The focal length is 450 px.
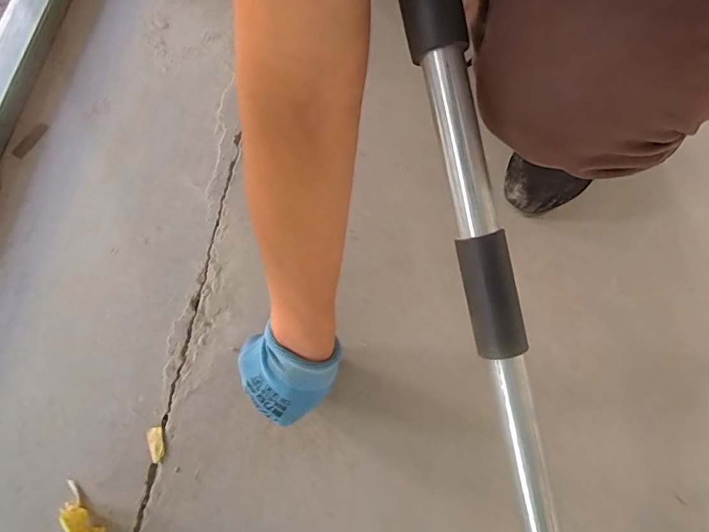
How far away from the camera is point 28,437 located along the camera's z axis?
0.502 meters

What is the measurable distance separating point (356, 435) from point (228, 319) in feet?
0.655

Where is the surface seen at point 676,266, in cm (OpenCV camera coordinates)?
(39.3, 0.0, 55.3)

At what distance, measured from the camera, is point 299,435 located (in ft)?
1.656

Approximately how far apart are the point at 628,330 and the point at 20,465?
2.286 feet

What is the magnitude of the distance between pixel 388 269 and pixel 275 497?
285mm

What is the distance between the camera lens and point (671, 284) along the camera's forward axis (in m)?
0.539

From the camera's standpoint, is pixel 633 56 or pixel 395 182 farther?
pixel 395 182

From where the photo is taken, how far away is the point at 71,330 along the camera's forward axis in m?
0.537

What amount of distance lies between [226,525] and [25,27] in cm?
72.4

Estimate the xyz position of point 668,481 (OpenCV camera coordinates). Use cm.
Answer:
(33.2, 22.8, 47.9)

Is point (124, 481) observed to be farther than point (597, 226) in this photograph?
No

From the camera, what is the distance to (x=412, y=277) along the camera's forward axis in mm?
548

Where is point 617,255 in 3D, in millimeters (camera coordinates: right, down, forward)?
(327, -13, 562)

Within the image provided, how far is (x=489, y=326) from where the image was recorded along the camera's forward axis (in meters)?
0.262

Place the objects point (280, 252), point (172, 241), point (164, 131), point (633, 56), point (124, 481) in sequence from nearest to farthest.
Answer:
point (633, 56), point (280, 252), point (124, 481), point (172, 241), point (164, 131)

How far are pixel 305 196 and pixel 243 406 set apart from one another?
0.983 ft

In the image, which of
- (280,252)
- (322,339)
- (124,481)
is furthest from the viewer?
(124,481)

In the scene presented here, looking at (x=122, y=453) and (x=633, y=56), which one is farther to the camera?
(x=122, y=453)

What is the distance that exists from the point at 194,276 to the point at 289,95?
0.341 meters

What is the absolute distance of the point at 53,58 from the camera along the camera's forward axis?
0.668 meters

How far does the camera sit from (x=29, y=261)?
1.869 feet

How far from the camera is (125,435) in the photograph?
503 mm
